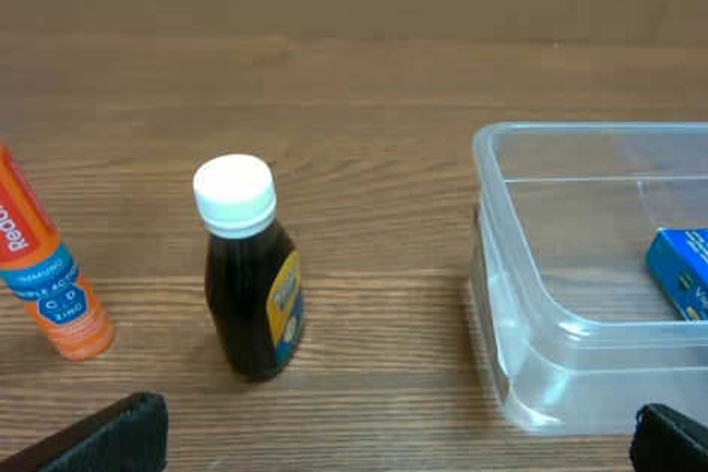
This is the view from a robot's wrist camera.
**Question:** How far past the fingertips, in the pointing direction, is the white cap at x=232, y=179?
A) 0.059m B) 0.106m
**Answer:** B) 0.106m

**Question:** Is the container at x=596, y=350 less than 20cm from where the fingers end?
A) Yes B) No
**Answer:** A) Yes

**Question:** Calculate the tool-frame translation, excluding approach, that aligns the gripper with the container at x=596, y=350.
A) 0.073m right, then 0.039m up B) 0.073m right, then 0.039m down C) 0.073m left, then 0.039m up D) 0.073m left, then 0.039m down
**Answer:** B) 0.073m right, then 0.039m down

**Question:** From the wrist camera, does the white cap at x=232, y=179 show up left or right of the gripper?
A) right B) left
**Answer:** B) left

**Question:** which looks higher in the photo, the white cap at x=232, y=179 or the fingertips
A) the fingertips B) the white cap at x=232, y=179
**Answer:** B) the white cap at x=232, y=179

